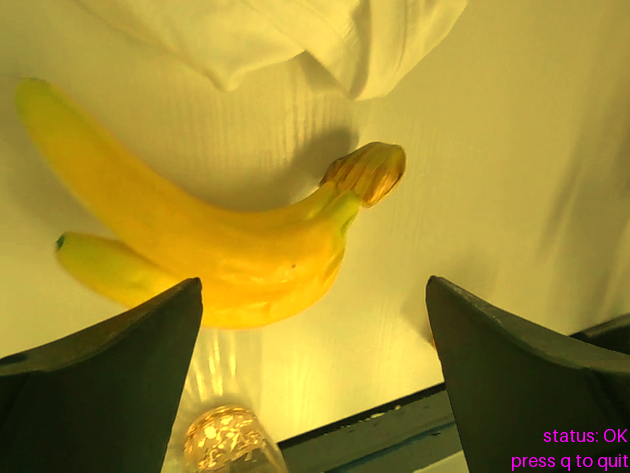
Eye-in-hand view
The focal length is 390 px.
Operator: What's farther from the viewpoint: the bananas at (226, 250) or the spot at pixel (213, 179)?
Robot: the spot at pixel (213, 179)
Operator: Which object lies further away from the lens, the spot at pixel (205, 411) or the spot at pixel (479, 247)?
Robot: the spot at pixel (479, 247)
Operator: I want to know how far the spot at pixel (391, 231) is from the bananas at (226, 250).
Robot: 16.0 cm
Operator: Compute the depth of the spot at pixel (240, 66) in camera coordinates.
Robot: 16.9 cm
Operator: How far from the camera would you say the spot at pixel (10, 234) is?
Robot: 19.8 cm
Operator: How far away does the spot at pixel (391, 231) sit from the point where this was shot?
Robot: 30.3 cm
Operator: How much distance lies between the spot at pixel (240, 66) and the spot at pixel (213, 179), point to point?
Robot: 7.9 cm
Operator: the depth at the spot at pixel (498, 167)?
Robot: 32.6 cm
